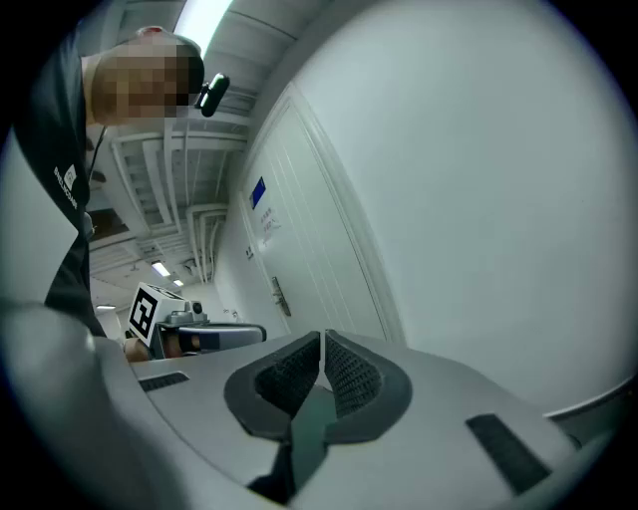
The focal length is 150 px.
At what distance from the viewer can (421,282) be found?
0.475 metres

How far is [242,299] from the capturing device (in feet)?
7.581

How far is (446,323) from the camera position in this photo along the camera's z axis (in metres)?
0.422

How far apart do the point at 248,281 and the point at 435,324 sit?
1926mm

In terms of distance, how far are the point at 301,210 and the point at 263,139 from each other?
72.5 centimetres

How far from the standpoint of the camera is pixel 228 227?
199.7cm

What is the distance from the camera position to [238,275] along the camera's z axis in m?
2.106

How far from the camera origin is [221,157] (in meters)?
1.364

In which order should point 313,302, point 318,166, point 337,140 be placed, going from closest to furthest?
point 337,140
point 318,166
point 313,302

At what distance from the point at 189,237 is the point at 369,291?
10.688 ft

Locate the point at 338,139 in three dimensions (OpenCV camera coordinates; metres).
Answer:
(0.080, -0.510, 0.579)

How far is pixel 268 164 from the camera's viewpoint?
0.986 m

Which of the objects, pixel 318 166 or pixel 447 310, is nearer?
pixel 447 310

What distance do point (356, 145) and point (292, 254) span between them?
72.6cm

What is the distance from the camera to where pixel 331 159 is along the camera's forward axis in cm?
62.5

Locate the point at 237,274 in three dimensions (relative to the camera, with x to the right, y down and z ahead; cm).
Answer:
(-126.8, 31.8, 213.6)

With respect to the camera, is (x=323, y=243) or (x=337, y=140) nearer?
(x=337, y=140)

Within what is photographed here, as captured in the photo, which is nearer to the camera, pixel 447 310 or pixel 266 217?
pixel 447 310

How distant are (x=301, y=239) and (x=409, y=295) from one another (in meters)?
0.640

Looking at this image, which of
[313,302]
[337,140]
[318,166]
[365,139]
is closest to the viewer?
[365,139]

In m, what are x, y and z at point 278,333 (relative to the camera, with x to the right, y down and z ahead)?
(-0.471, 0.897, 1.554)

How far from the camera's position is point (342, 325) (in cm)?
81.4

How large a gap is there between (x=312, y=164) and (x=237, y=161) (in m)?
1.208
